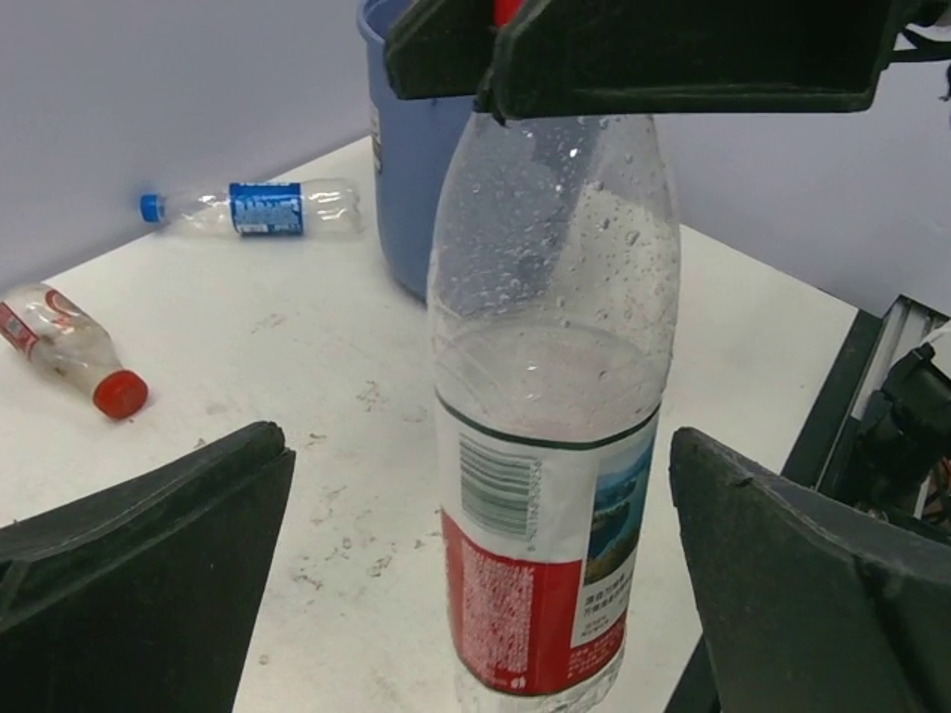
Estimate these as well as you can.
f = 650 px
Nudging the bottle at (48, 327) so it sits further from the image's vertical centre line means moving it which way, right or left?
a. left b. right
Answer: a
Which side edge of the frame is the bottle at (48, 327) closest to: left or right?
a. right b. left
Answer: b
